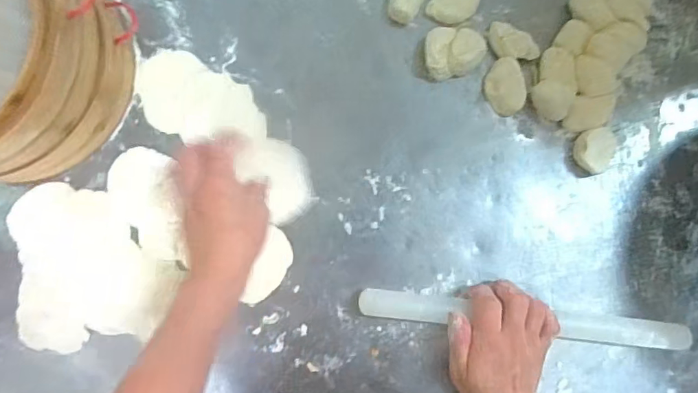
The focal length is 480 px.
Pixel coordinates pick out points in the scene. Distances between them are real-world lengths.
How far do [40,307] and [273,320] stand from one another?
0.23 meters

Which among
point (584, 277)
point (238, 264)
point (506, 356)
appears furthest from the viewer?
point (584, 277)

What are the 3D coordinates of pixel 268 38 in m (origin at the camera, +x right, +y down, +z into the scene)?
(-0.080, -0.157, 0.479)

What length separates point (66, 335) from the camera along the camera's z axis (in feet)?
1.58

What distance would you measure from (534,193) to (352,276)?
20.3 cm

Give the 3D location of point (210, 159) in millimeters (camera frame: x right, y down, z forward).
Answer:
(-116, -31, 409)

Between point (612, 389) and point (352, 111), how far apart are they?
384 mm

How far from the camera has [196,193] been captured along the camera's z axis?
39.8cm

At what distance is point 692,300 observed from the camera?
0.47 meters

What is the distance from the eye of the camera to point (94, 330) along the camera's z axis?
479mm

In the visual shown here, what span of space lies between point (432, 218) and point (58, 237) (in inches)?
14.38

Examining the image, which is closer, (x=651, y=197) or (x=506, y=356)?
(x=506, y=356)

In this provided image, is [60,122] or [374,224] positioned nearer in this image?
[60,122]

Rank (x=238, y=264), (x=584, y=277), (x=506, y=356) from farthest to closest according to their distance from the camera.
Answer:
(x=584, y=277), (x=506, y=356), (x=238, y=264)

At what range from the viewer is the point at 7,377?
0.48m

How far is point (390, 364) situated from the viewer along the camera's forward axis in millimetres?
479

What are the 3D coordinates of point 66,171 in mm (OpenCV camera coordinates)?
(-275, -24, 481)

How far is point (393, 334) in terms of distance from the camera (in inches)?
18.83

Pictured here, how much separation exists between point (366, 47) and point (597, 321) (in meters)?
0.35

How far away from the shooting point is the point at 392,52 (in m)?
0.47

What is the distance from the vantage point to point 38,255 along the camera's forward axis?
0.48 metres

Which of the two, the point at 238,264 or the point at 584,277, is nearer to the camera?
the point at 238,264

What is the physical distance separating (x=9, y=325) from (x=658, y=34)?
2.329 ft
